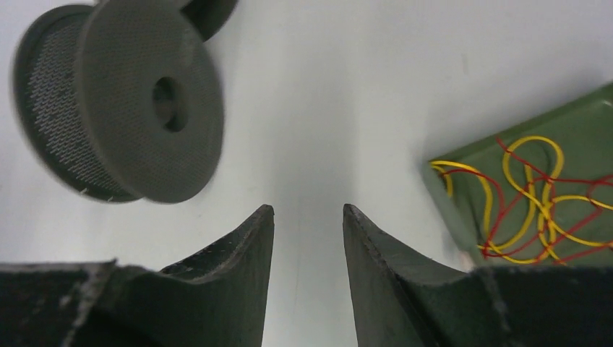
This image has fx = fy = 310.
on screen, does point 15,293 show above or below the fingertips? below
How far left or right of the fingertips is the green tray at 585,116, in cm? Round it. right by 27
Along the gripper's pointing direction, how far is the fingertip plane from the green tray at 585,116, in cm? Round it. 15
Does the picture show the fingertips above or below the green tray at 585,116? below
